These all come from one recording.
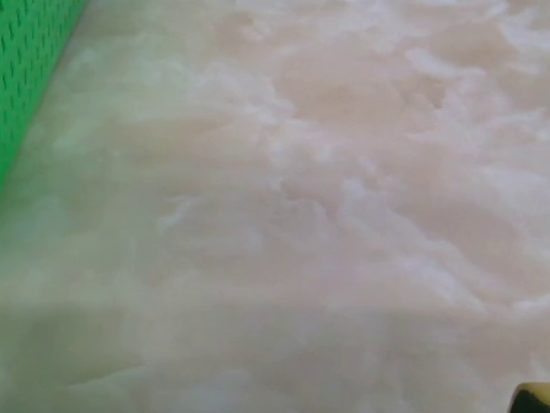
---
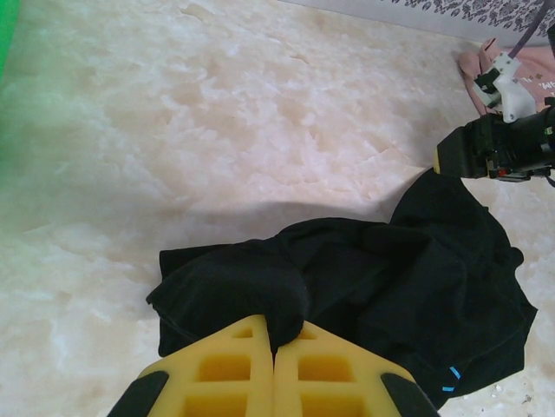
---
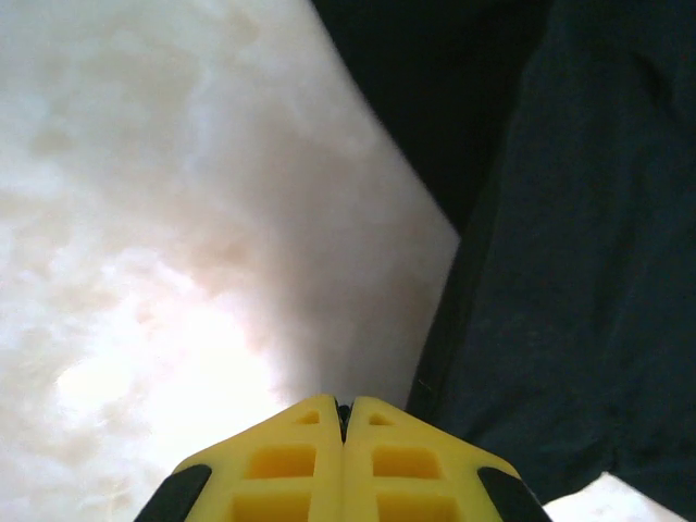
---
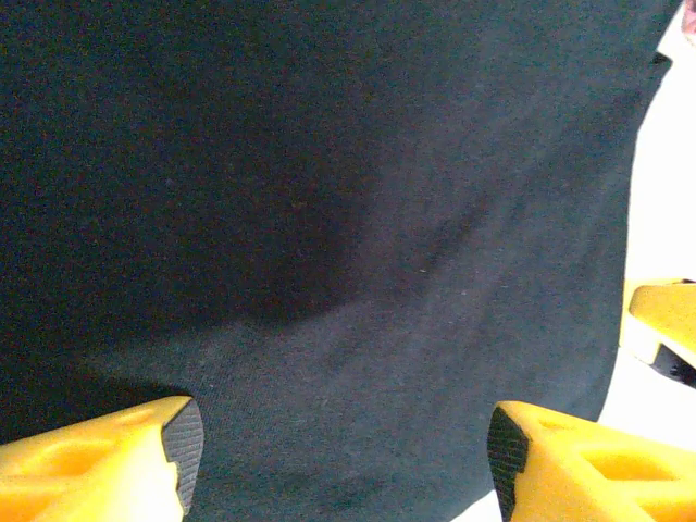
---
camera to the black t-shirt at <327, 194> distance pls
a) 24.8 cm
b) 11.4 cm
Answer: b) 11.4 cm
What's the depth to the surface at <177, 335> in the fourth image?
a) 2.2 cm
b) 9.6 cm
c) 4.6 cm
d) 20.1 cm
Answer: b) 9.6 cm
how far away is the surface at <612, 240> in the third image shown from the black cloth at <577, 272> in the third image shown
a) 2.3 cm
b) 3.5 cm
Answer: a) 2.3 cm
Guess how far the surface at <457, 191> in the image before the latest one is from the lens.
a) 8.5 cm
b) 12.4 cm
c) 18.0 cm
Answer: c) 18.0 cm
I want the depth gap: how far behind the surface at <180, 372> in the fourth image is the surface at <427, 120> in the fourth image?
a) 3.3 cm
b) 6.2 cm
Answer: a) 3.3 cm
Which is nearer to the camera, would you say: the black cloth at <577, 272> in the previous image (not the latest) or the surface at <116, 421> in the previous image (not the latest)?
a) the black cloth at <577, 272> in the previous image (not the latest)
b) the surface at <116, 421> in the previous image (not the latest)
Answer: b) the surface at <116, 421> in the previous image (not the latest)
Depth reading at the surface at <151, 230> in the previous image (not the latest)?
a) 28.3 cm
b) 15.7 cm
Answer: b) 15.7 cm
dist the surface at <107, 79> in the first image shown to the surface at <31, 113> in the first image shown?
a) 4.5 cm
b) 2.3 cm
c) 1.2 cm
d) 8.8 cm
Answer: a) 4.5 cm
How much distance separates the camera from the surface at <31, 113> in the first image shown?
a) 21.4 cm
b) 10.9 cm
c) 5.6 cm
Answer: a) 21.4 cm
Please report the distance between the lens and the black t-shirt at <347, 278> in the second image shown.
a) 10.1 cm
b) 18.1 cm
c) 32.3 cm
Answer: c) 32.3 cm
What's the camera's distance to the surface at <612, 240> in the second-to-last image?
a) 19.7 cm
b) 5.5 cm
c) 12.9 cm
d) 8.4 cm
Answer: a) 19.7 cm
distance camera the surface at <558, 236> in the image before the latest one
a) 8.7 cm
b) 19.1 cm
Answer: b) 19.1 cm
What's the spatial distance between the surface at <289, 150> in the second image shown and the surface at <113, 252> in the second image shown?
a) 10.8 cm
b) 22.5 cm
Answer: b) 22.5 cm
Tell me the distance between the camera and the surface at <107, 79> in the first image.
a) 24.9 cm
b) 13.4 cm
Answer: a) 24.9 cm
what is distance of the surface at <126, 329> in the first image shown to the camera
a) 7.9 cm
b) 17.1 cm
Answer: b) 17.1 cm
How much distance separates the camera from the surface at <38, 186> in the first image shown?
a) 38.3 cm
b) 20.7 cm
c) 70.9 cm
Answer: b) 20.7 cm
